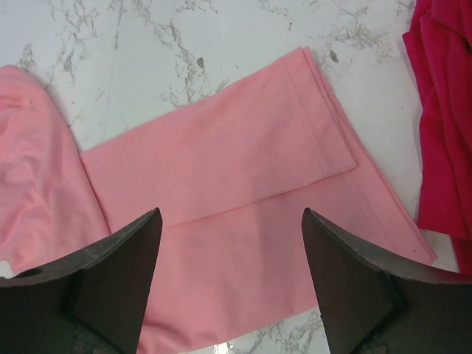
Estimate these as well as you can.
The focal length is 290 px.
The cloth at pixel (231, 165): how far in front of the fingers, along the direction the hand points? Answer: about 8.9 cm
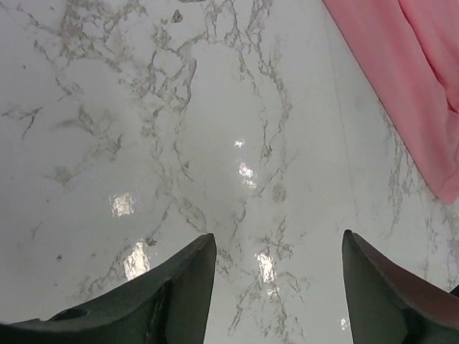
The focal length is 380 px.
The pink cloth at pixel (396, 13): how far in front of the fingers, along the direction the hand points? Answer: about 27.3 cm
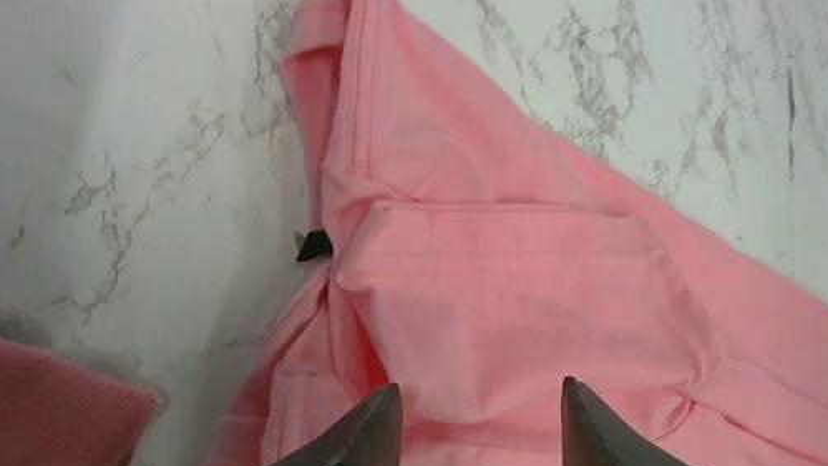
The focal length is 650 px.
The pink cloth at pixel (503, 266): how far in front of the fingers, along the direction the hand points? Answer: about 10.2 cm
